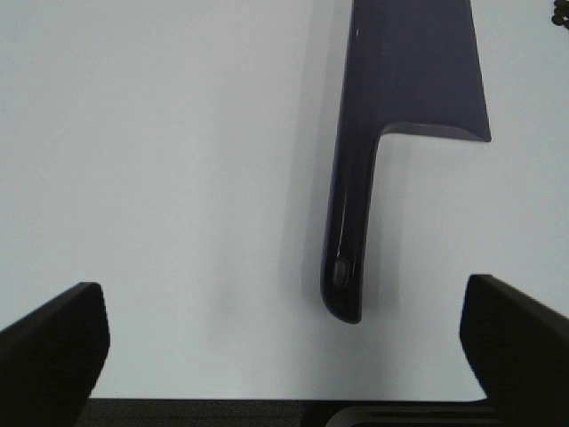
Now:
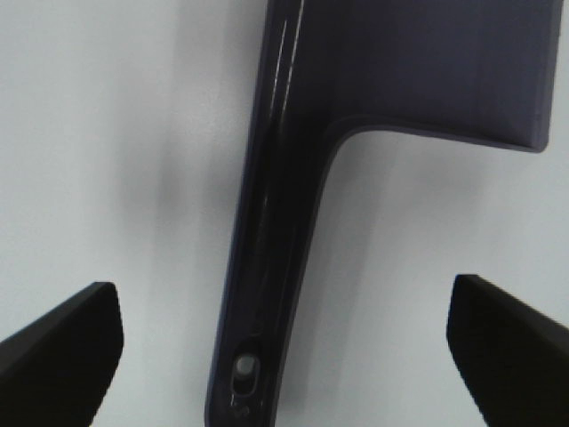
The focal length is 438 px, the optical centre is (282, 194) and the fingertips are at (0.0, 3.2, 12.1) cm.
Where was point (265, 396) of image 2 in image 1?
[354, 283]
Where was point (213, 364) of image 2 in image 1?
[322, 265]
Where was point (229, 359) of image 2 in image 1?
[332, 263]
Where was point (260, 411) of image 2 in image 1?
[352, 292]
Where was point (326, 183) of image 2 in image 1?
[375, 163]
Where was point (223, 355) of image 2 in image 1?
[328, 260]
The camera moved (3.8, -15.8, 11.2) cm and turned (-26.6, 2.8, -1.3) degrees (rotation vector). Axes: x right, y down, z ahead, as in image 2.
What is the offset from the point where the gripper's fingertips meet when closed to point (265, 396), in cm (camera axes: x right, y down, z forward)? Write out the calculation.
Match in image 1: (354, 283)
Lens distortion: small
Without the rotation = (354, 283) rotated by (26.6, -2.8, 1.3) degrees = (333, 77)
Parallax in y = 77 - 396 = -319 px
Pixels from centre = 77 - 194 = -117 px
Depth = (focal length * move down - pixels from centre * move ahead) / parallax = (438 * (-15.8) - (-117) * 11.2) / (-319) = (-6920.4 - (-1310.4)) / (-319) = -5610 / (-319) = 17.6 cm
Right of the camera = (x - centre x) * depth / focal length = (265 - 282) * 17.6 / 438 = -0.7 cm
Down from the camera = (y - centre y) * depth / focal length = (396 - 194) * 17.6 / 438 = 8.1 cm
Offset = (right, down, depth) - fingertips = (-0.7, 8.1, 17.6) - (0.0, 3.2, 12.1) = (-0.7, 4.9, 5.5) cm
Is that point where the fingertips would close? no
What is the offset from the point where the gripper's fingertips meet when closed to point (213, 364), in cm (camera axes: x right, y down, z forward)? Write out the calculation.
Match in image 1: (322, 265)
Lens distortion: small
Without the rotation = (322, 265) rotated by (26.6, -2.8, 1.3) degrees = (302, 58)
Parallax in y = 58 - 364 = -306 px
Pixels from centre = 58 - 194 = -136 px
Depth = (focal length * move down - pixels from centre * move ahead) / parallax = (438 * (-15.8) - (-136) * 11.2) / (-306) = (-6920.4 - (-1523.2)) / (-306) = -5397.2 / (-306) = 17.6 cm
Right of the camera = (x - centre x) * depth / focal length = (213 - 282) * 17.6 / 438 = -2.8 cm
Down from the camera = (y - centre y) * depth / focal length = (364 - 194) * 17.6 / 438 = 6.8 cm
Offset = (right, down, depth) - fingertips = (-2.8, 6.8, 17.6) - (0.0, 3.2, 12.1) = (-2.8, 3.6, 5.5) cm
Is that point where the fingertips would close? no
